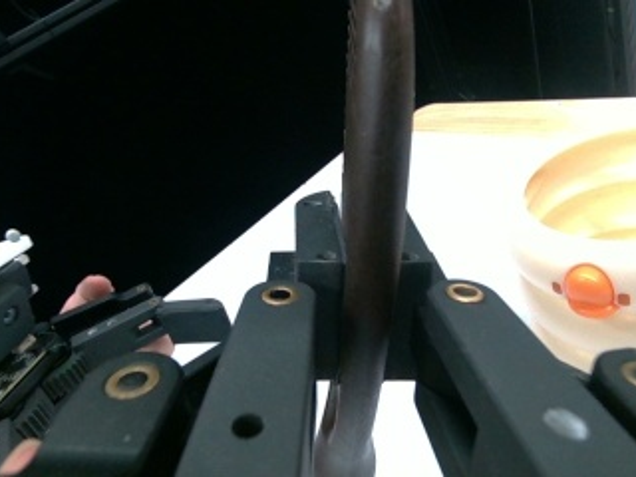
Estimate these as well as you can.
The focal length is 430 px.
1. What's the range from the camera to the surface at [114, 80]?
40.1 inches
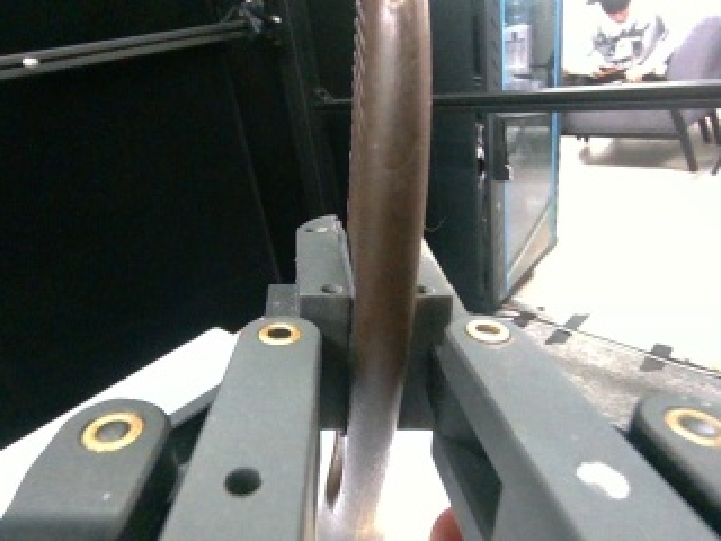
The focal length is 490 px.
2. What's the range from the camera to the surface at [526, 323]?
67.8 inches
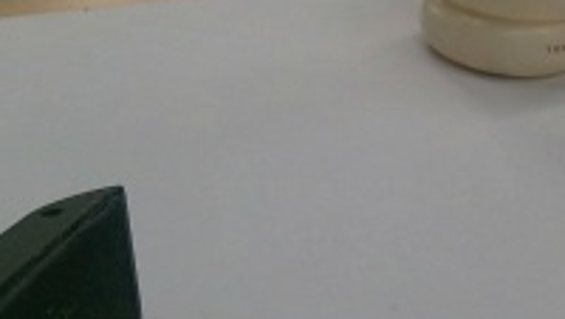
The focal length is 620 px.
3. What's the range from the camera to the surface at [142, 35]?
15.2 inches
